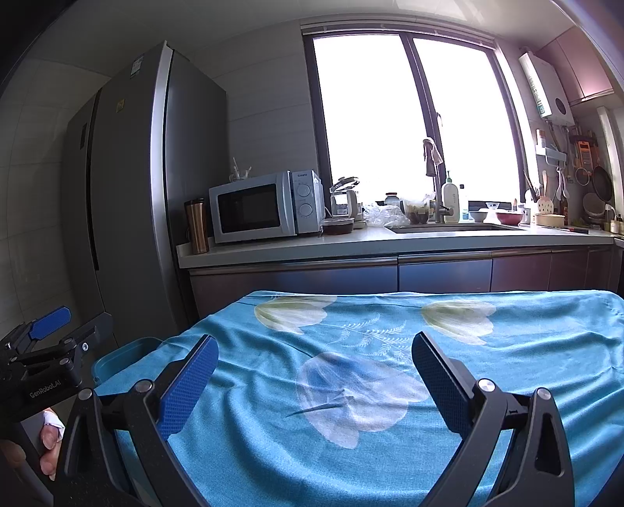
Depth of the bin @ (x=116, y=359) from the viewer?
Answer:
0.393 meters.
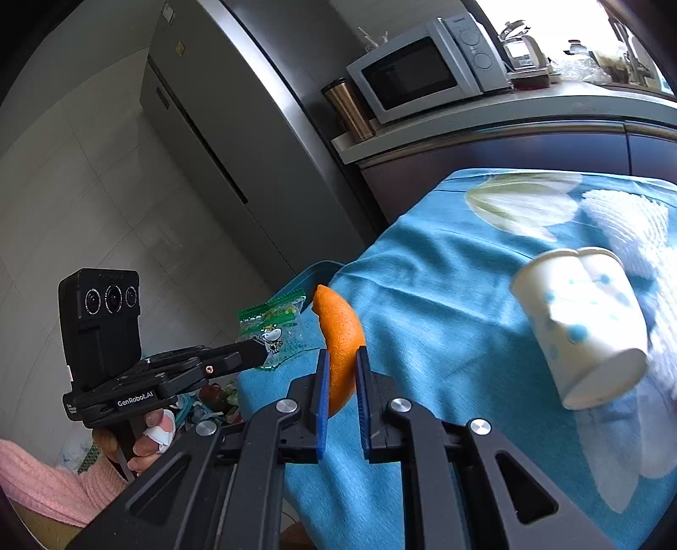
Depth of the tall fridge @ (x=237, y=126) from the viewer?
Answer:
0.689 meters.
